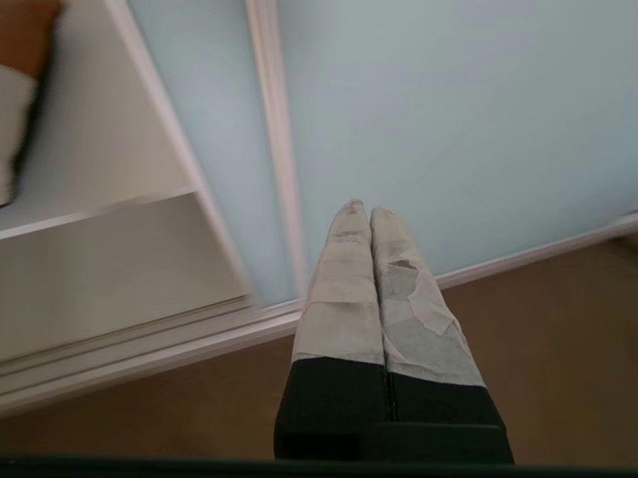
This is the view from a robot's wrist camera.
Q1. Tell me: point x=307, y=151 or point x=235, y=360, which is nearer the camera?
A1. point x=307, y=151

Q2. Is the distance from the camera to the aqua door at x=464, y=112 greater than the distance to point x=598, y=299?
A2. no

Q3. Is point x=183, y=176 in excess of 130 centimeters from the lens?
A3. no

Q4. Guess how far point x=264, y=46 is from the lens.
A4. about 33.8 centimeters

